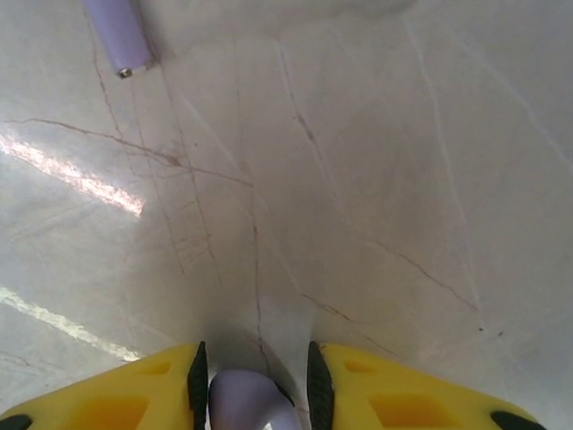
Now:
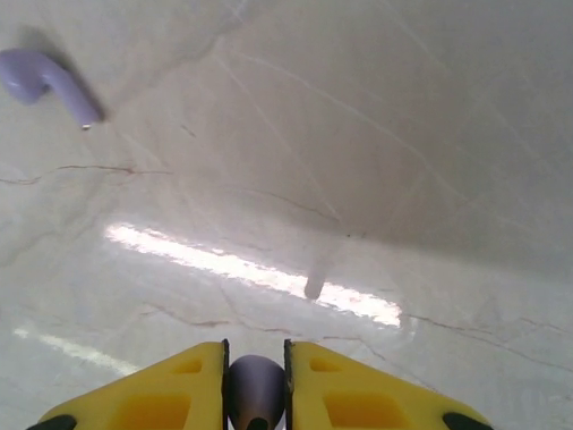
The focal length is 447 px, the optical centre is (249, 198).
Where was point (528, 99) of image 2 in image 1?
out of view
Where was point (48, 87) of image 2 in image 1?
out of view
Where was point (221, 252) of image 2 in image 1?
[289, 312]
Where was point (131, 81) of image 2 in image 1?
[234, 12]
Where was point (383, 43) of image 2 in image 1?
out of view
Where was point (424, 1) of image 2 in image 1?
out of view
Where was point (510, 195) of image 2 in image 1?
out of view
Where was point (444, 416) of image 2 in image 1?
on the gripper
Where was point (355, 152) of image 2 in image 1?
[547, 231]
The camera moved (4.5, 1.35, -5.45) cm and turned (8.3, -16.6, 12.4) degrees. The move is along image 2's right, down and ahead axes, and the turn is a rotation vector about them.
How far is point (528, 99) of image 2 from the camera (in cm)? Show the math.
Match in image 1: out of view, so can't triangulate
Estimated depth ≈ 9.7 cm
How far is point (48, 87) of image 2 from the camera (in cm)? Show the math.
Match in image 1: out of view, so can't triangulate
Estimated depth ≈ 13.1 cm
